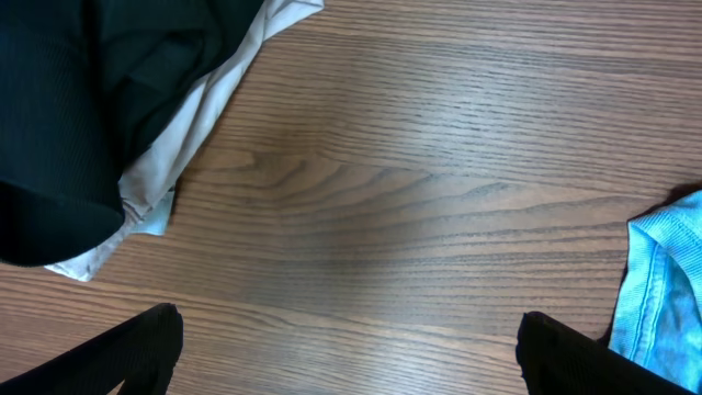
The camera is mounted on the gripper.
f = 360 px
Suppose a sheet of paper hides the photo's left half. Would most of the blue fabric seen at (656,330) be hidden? No
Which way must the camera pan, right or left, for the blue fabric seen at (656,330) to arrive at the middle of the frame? Right
